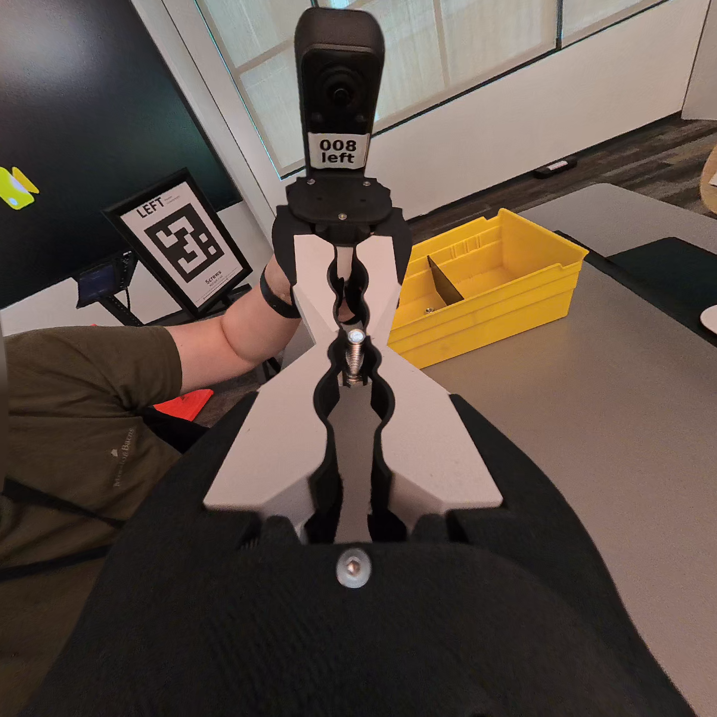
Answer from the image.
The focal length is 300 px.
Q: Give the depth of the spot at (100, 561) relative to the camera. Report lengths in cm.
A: I'd estimate 31.5 cm.
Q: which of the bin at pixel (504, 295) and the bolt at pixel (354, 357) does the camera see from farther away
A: The bin is further.
